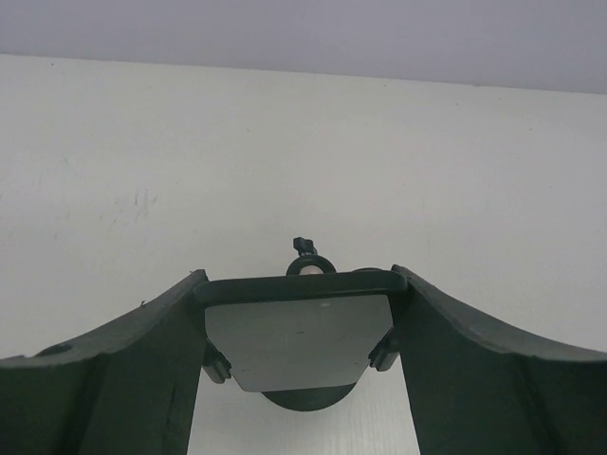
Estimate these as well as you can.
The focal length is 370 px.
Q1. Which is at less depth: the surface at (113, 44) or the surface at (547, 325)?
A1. the surface at (547, 325)

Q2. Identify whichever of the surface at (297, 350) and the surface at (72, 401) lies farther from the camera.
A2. the surface at (297, 350)

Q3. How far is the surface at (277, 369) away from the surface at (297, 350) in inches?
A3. 1.3 in

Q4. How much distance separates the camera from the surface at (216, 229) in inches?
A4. 15.6 in

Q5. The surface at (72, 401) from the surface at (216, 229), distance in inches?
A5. 13.5 in

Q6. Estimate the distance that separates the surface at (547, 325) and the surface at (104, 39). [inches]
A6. 24.8 in

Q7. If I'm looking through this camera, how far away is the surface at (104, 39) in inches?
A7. 19.2 in

